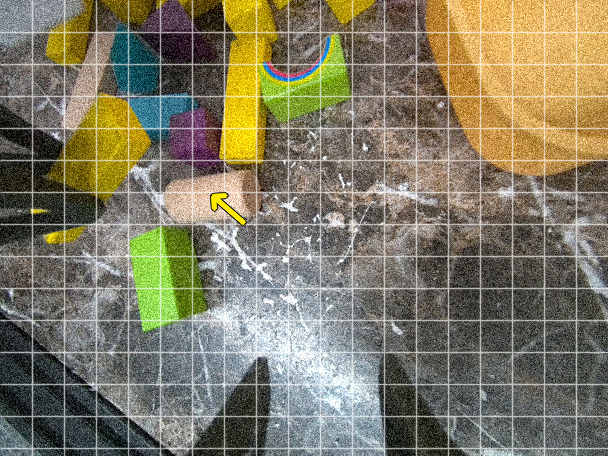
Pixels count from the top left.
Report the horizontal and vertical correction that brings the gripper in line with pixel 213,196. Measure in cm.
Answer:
7.5 left and 2.5 up
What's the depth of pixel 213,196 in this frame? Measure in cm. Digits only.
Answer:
17.3
